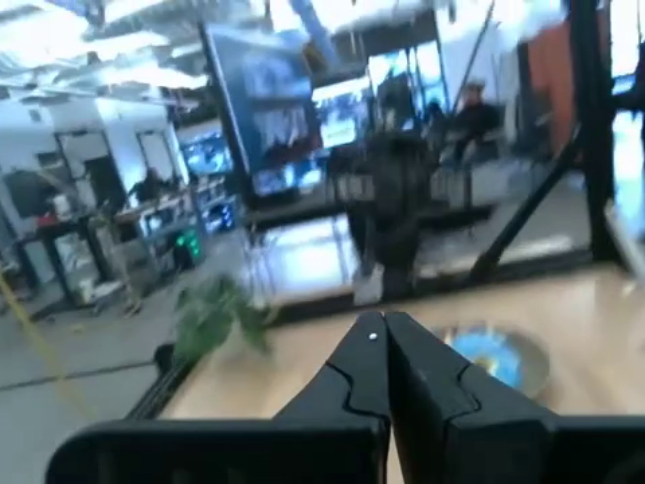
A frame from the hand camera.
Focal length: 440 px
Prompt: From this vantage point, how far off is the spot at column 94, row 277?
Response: 3.95 metres

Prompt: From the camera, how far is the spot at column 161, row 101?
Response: 4.47 metres

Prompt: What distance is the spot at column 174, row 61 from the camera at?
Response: 4.44 metres

